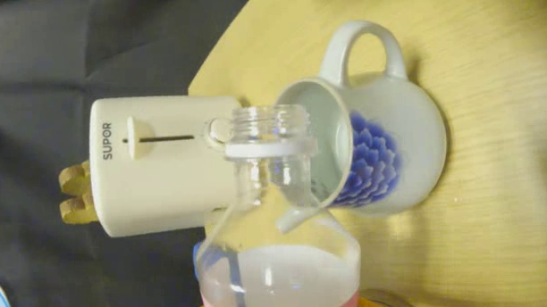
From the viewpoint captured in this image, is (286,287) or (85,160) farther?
(85,160)

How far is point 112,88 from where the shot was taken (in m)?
0.38

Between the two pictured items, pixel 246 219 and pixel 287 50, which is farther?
pixel 287 50

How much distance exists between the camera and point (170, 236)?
415 millimetres

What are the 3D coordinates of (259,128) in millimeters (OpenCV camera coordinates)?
(-5, -9, 95)

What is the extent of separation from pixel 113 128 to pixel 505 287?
0.33 m

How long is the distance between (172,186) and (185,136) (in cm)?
5.7

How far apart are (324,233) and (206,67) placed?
0.42 m

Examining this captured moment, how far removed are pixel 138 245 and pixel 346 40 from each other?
41.7cm

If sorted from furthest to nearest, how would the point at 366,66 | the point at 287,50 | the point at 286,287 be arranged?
the point at 287,50
the point at 366,66
the point at 286,287

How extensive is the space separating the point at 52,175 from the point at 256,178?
0.42m

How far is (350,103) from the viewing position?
126 millimetres

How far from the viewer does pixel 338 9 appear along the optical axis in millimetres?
227

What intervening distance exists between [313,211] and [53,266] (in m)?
0.43

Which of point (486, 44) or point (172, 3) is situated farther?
point (172, 3)

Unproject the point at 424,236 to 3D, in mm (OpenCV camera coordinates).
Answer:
(97, 58, 155)

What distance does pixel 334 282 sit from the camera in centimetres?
8.7

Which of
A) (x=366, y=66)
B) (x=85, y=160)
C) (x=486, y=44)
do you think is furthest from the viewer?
(x=85, y=160)

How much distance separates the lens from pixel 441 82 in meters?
0.15

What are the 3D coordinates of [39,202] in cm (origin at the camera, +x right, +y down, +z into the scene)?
(-35.6, 7.1, 32.0)

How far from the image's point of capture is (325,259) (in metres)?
0.09

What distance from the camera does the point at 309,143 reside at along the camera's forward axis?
0.10 m

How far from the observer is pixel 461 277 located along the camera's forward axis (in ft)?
0.43
